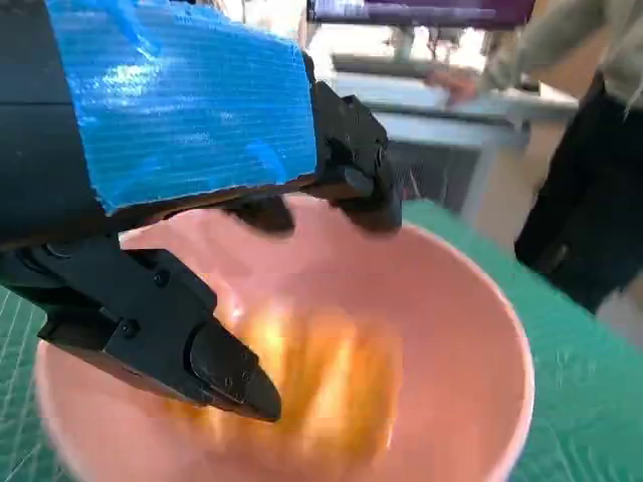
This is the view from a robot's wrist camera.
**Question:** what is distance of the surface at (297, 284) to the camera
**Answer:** 10.0 in.

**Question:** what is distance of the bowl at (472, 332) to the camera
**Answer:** 7.6 in.

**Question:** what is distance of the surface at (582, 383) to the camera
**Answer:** 10.4 in.

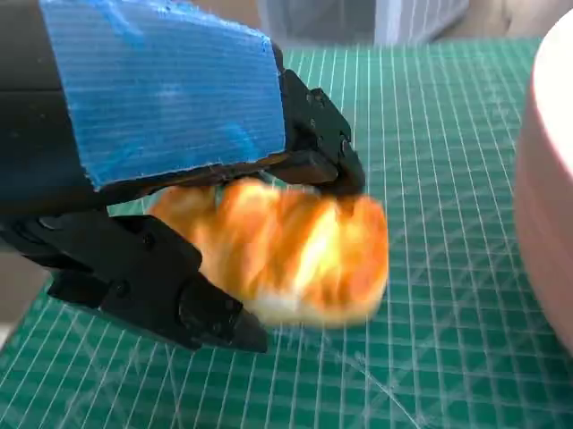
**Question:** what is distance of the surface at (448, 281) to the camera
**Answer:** 6.4 in.

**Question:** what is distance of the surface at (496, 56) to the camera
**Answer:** 10.9 in.

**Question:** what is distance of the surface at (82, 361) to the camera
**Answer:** 6.4 in.

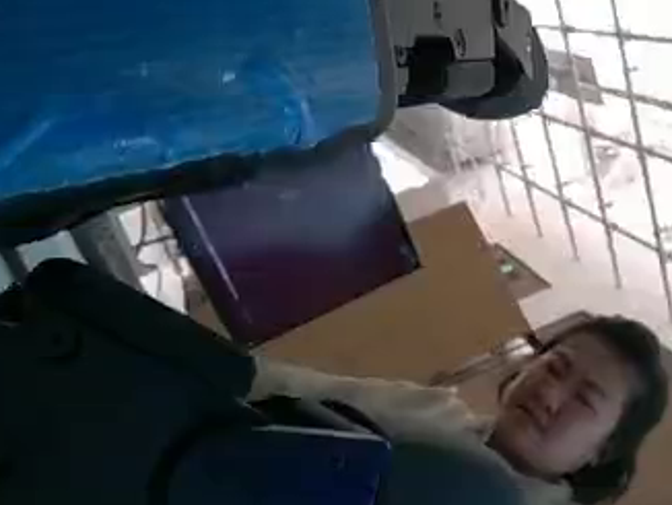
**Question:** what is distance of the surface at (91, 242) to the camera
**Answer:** 48.2 in.

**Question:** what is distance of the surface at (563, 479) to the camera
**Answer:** 40.7 in.

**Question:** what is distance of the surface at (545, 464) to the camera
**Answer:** 39.8 in.

